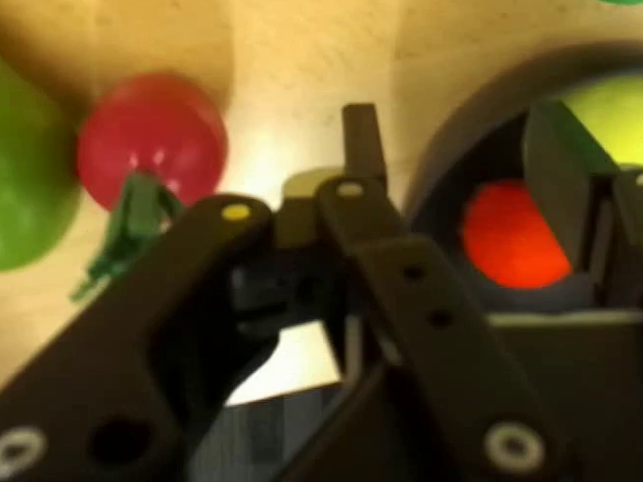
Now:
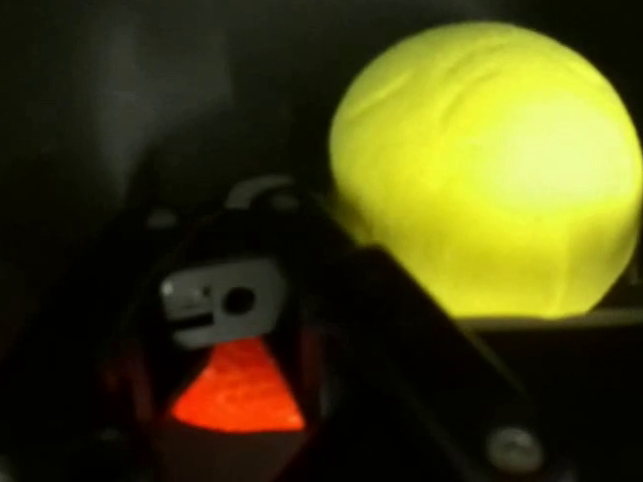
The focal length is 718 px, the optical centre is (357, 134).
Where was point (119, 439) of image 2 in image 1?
on the gripper
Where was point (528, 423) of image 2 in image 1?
on the gripper
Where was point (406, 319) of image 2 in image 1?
on the gripper
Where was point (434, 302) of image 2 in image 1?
on the gripper
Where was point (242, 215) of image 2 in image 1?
on the gripper
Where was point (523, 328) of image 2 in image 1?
on the gripper
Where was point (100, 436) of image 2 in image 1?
on the gripper
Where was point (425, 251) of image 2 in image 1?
out of view
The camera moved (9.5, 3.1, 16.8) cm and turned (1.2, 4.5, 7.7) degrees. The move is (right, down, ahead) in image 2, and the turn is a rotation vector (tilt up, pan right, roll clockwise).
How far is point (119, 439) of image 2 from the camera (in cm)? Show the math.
In image 1: it moves with the camera, so can't triangulate
Depth: about 7.8 cm
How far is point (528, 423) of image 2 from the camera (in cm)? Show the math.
In image 1: it moves with the camera, so can't triangulate
Depth: about 7.0 cm
